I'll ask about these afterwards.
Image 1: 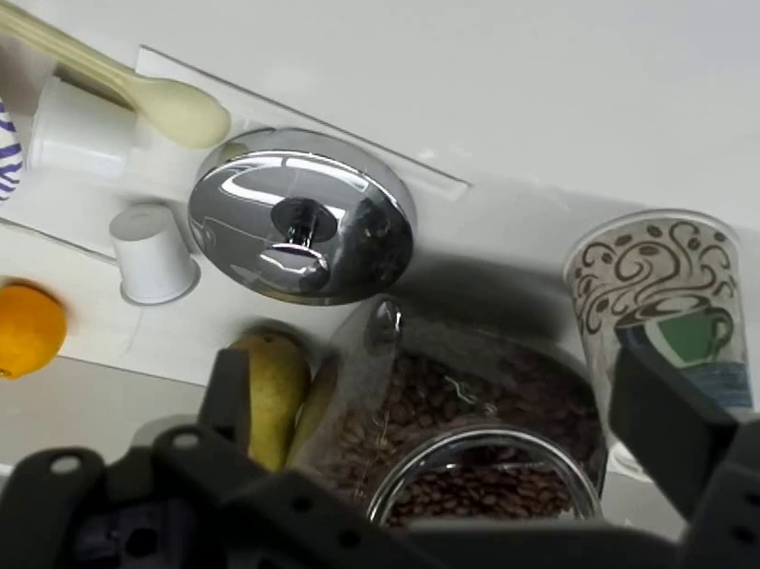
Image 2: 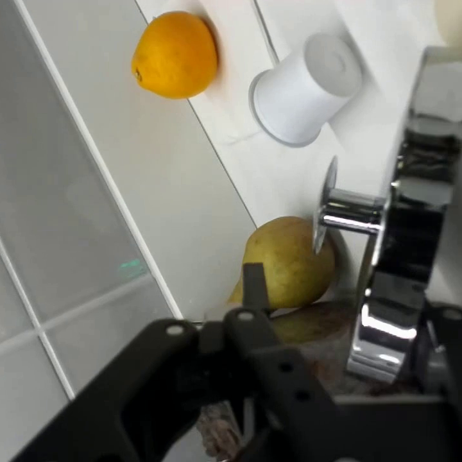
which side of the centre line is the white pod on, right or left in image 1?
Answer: Left.
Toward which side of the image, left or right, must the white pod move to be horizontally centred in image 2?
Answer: Left.
